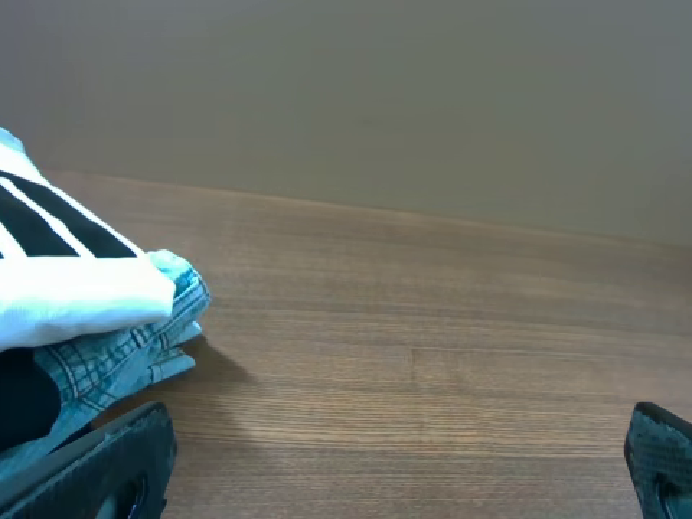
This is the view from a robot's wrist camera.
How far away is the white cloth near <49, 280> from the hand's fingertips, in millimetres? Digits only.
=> 167
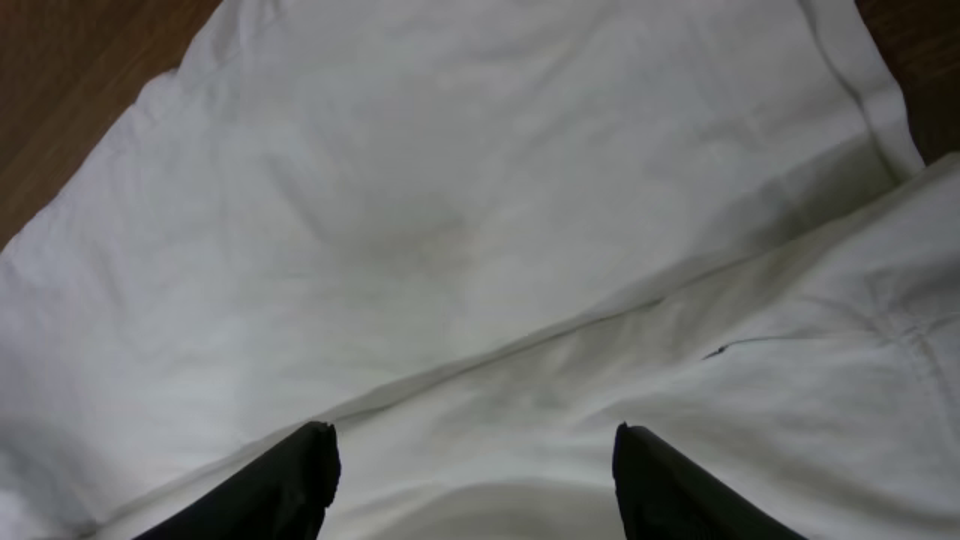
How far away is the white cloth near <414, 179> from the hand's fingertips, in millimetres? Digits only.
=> 127
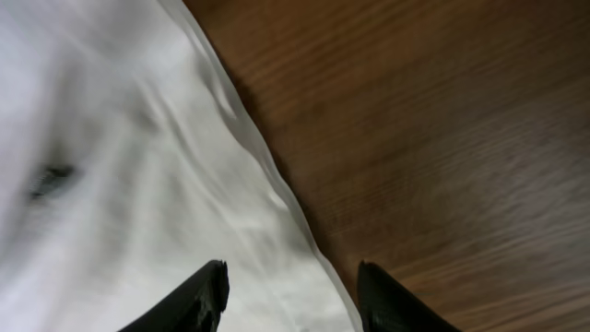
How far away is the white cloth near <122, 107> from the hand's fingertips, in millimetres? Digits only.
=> 92
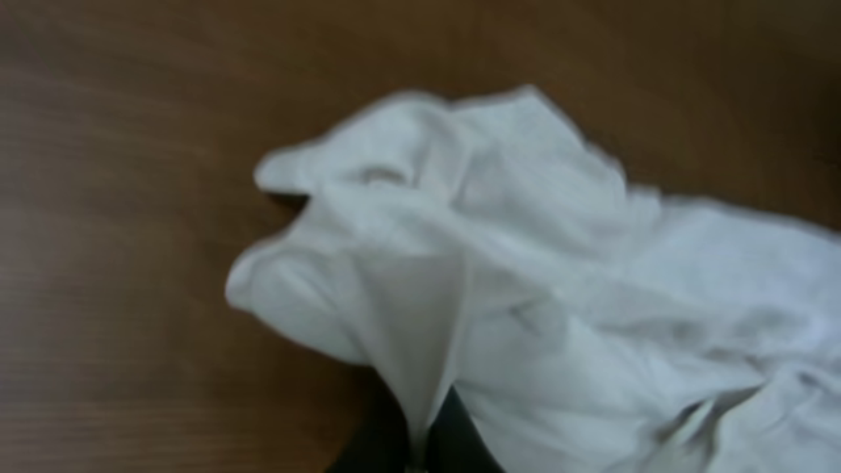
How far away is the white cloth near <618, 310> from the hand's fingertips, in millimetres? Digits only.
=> 146
